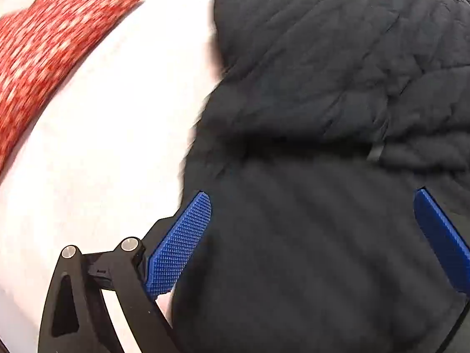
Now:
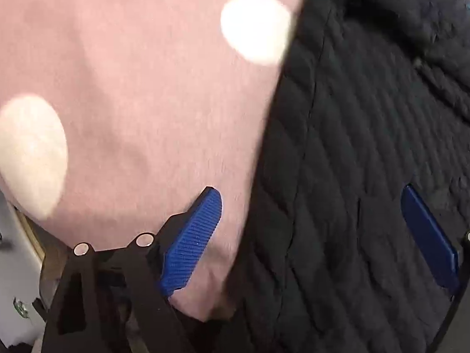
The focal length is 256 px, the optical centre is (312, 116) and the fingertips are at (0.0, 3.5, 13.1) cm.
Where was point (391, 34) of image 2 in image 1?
[310, 144]
